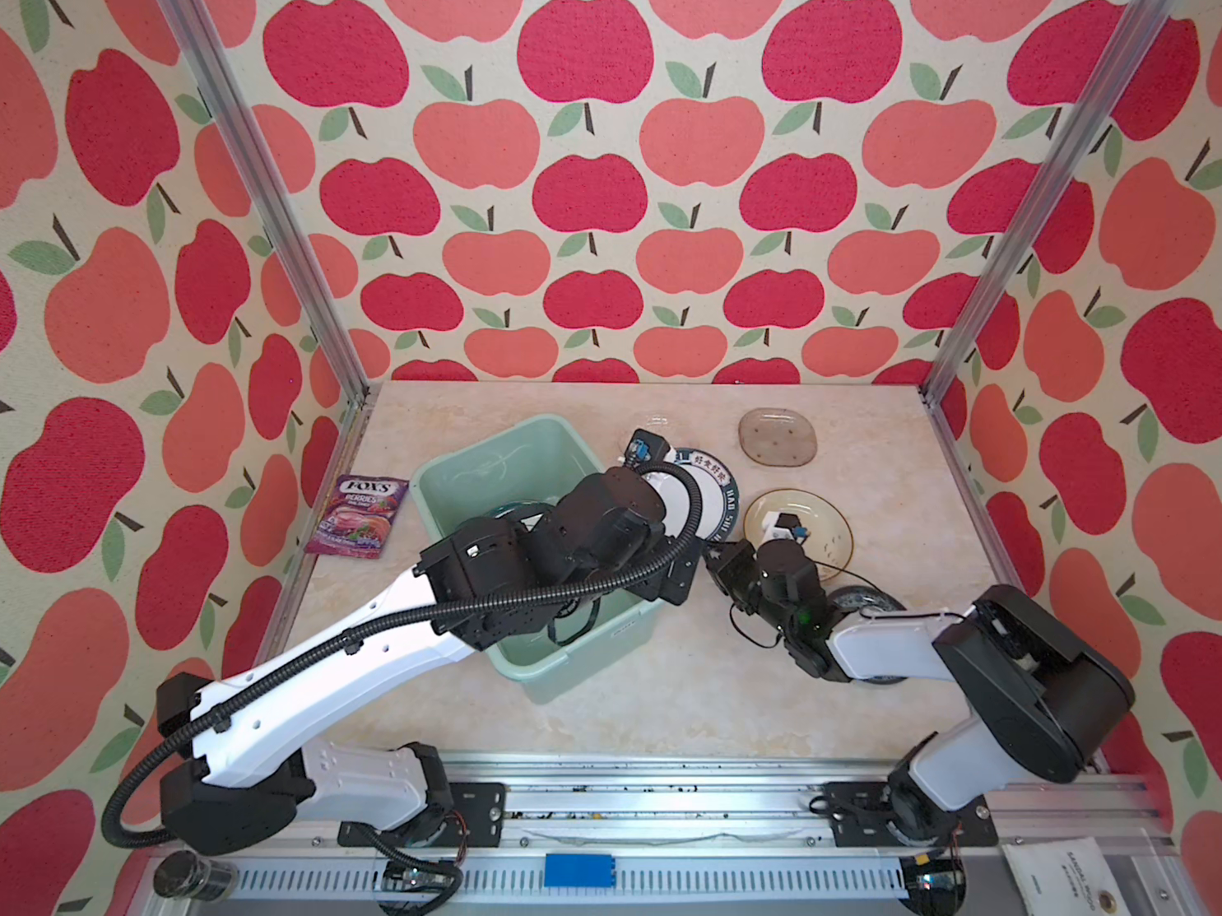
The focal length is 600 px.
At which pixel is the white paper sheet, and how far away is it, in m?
(1055, 876), 0.700 m
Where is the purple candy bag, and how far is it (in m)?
(355, 518), 1.003 m
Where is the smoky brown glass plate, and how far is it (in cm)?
(770, 436), 115.7 cm
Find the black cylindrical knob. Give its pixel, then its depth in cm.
(181, 872), 63.4 cm
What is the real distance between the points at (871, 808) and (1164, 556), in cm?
48.5
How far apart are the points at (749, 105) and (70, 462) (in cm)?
94.5
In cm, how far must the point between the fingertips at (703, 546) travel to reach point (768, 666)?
19.5
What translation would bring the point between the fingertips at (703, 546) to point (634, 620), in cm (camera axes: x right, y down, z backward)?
-11.1, 5.8, 18.9
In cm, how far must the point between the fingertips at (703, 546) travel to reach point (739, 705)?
22.7
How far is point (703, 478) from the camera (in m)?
0.949
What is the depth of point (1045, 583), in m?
0.951
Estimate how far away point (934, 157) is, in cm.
92.3
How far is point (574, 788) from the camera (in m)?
0.783
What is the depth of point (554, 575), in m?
0.442
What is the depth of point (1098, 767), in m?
0.825
